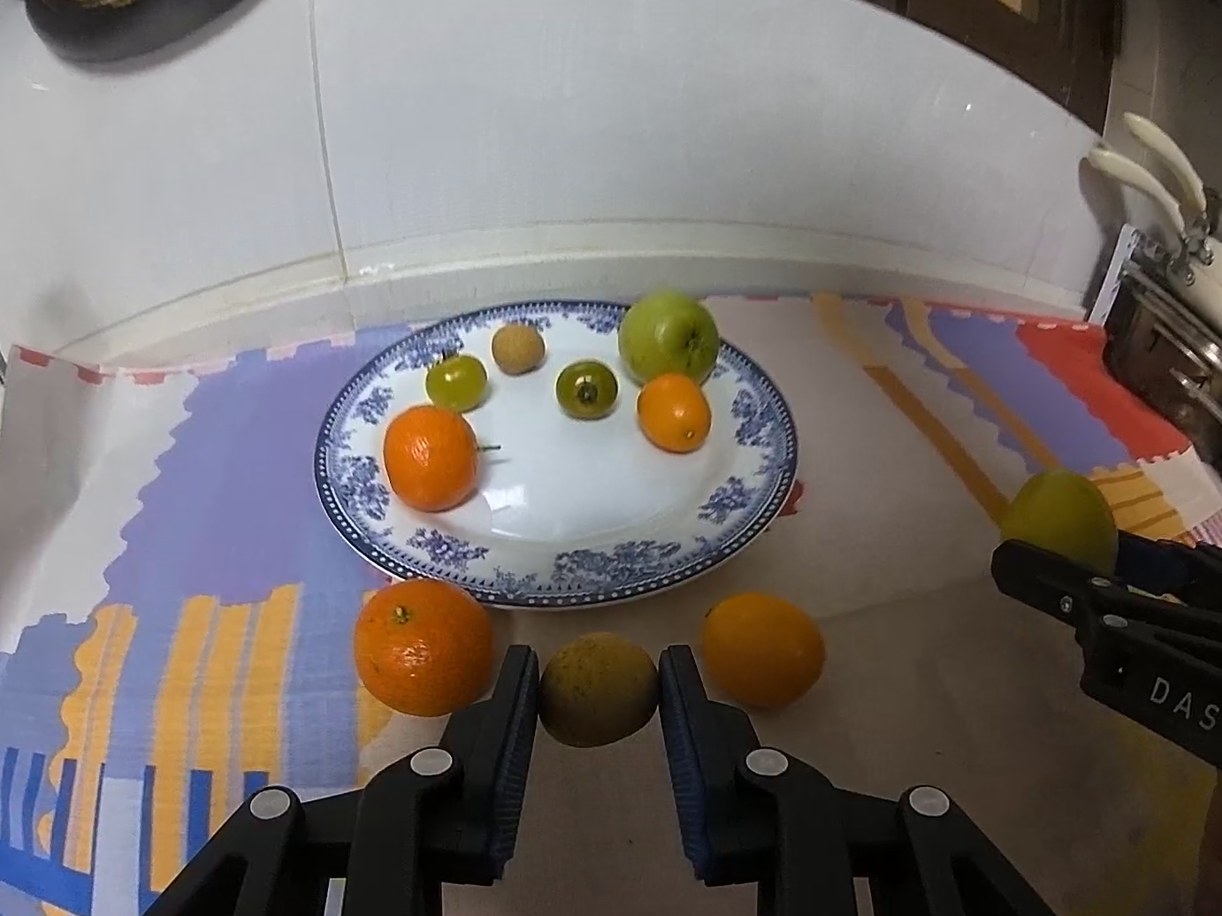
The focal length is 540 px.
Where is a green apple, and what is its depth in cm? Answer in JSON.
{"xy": [670, 331], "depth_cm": 23.8}
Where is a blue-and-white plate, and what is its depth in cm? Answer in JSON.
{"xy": [576, 515], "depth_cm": 20.8}
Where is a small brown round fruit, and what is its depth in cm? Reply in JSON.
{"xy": [517, 347], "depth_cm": 26.5}
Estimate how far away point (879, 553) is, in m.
0.201
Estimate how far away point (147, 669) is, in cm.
15.1
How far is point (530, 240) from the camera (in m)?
0.300
